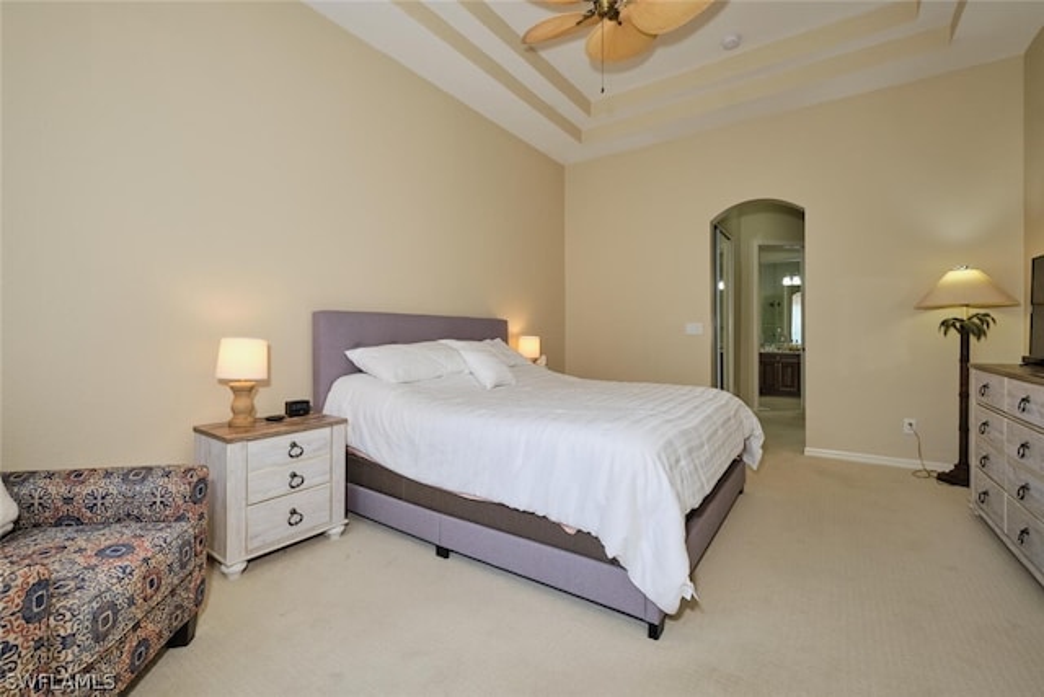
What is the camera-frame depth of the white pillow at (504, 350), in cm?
373.5
